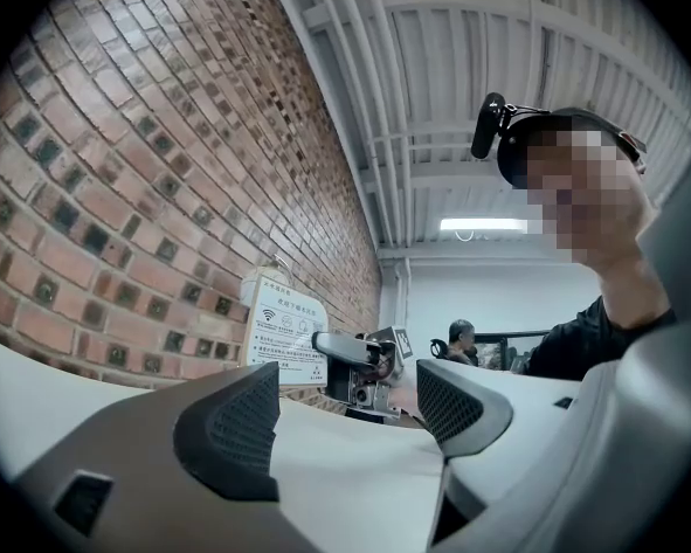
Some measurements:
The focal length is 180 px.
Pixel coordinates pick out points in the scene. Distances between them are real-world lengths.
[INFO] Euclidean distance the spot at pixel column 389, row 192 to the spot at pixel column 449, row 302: 229.1 cm
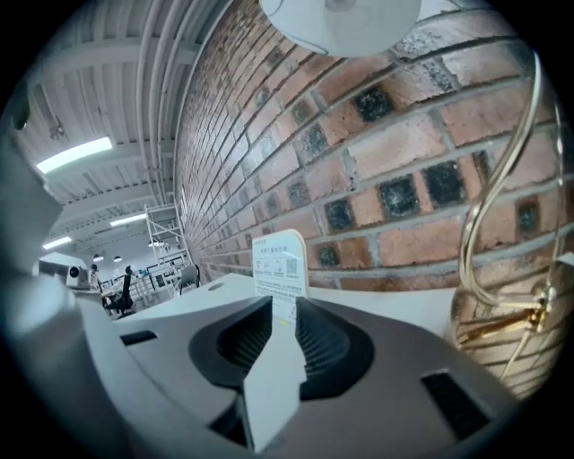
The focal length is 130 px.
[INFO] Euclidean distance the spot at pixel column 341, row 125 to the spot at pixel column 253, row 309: 23.0 cm
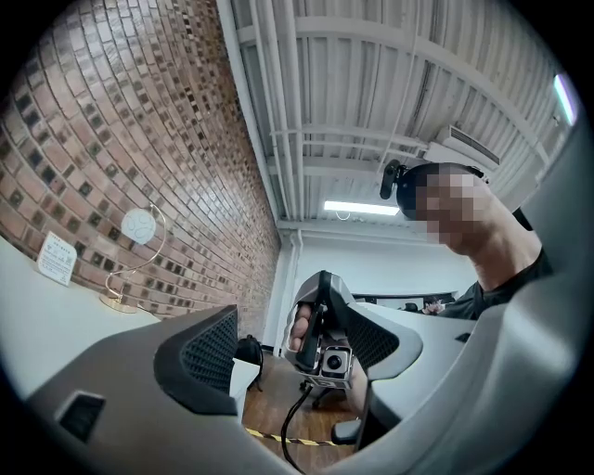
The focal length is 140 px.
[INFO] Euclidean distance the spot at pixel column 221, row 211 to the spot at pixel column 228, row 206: 11.5 cm
